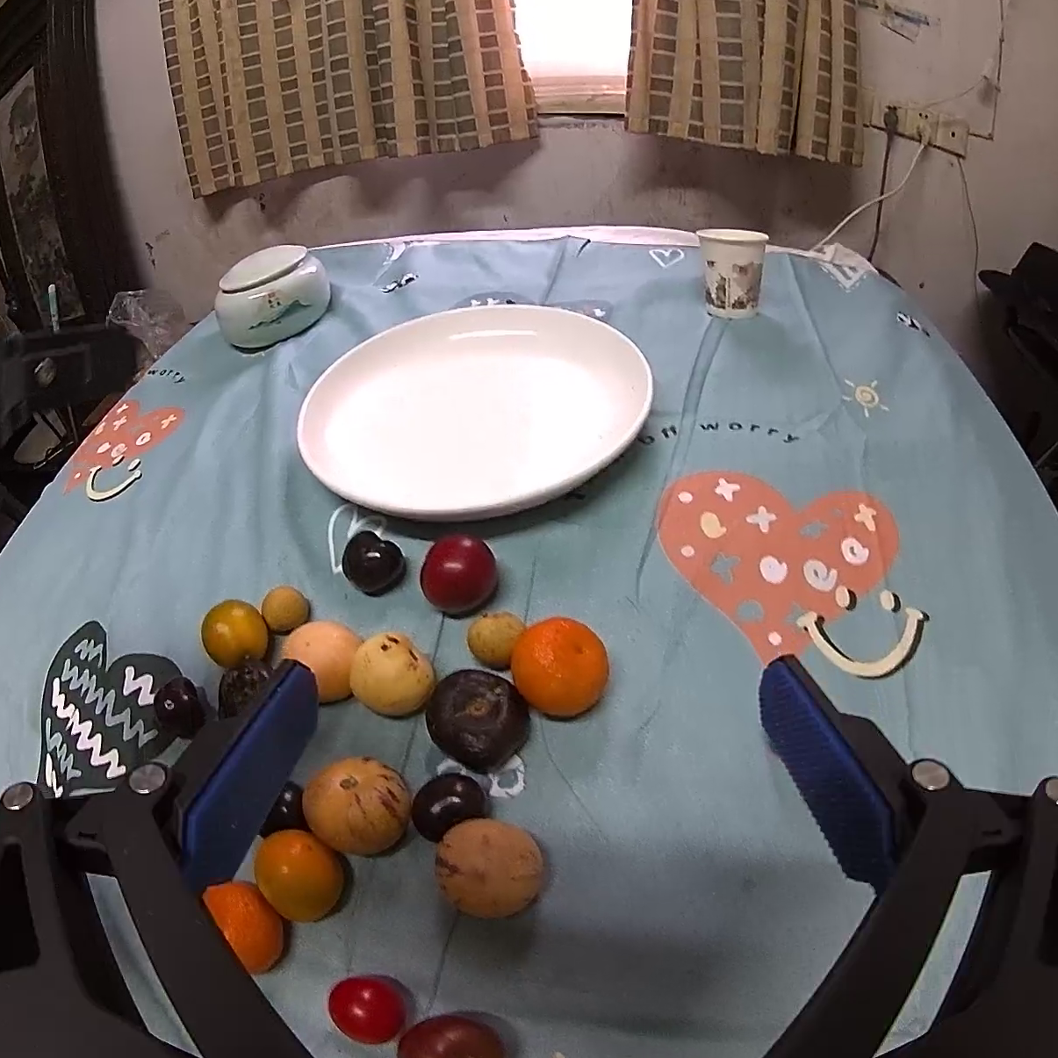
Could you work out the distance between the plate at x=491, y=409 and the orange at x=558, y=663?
Straight line: 22.8 centimeters.

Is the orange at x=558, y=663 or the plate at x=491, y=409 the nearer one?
It's the orange.

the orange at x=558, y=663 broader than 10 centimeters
No.

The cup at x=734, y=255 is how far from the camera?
Roughly 44.0 centimeters from the viewpoint.

